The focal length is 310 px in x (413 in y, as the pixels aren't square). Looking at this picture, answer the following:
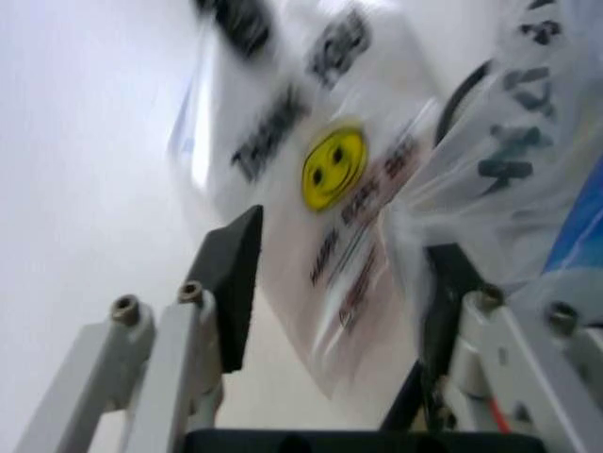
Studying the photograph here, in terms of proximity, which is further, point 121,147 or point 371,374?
point 371,374

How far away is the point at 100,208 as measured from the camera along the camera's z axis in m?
0.336

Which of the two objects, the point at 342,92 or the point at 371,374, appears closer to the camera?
the point at 342,92

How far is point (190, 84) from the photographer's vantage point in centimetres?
37.2

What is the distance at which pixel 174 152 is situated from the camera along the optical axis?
36.5 centimetres

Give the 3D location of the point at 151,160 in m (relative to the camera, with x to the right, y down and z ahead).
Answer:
(-0.174, -0.058, 0.356)

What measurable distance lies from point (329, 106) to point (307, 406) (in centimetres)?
32.3

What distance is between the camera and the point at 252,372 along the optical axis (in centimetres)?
41.5

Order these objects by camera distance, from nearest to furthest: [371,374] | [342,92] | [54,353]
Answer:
[54,353], [342,92], [371,374]

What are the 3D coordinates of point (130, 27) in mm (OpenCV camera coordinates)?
(-192, -169, 343)

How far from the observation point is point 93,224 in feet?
1.094

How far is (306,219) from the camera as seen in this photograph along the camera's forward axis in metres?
0.403

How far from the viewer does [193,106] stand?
339 mm

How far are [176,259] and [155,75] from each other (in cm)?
16.3

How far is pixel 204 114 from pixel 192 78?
66 millimetres

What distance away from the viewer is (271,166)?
37.3cm

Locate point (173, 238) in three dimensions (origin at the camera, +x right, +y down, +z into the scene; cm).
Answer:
(-15.3, 1.0, 36.9)

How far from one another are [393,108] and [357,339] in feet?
0.794

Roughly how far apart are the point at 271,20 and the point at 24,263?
33.5 cm

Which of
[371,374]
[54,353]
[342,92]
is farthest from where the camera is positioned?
[371,374]

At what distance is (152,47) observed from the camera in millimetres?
352

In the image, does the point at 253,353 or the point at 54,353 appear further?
the point at 253,353

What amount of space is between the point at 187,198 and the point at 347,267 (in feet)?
0.724
